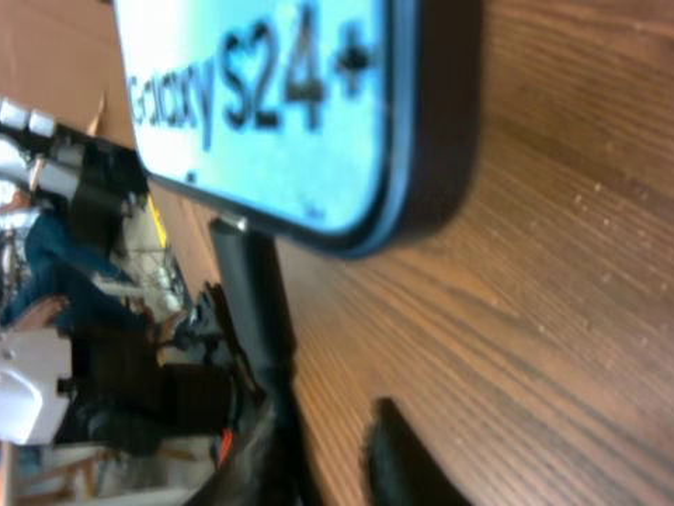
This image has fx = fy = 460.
The distance from the camera to the surface at 465,442 is 264 mm.
The surface at 567,440 and the surface at 333,318 are 192 mm apart.
Comparing how far the surface at 567,440 and the surface at 111,381 are from the camera, the farther is the surface at 111,381.
The camera sees the surface at 603,416 at a depth of 216 mm.
In camera coordinates, the surface at 333,318 has a depth of 371 mm.
Between the surface at 266,436 and the surface at 59,342, the object deeper in the scene is the surface at 59,342.
Measured in 3D, the distance from the surface at 266,436 to the surface at 603,416 is 205 mm.
The surface at 465,442 lies at a distance from the surface at 111,381 of about 241 mm.
